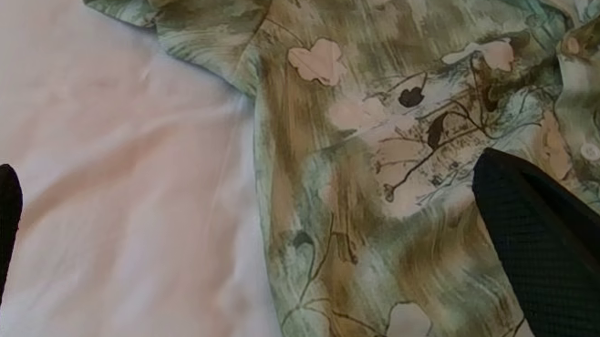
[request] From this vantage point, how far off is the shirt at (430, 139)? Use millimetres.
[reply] Somewhere near 381 millimetres.
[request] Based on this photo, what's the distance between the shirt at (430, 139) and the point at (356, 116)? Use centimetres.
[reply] I get 4.9 centimetres.
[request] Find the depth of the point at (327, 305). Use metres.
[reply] Roughly 0.295 metres.
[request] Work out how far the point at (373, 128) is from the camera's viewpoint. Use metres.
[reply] 0.374 metres from the camera.
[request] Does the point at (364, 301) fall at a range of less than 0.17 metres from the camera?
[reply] no
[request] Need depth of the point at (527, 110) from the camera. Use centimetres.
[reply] Looks like 40.8 centimetres.
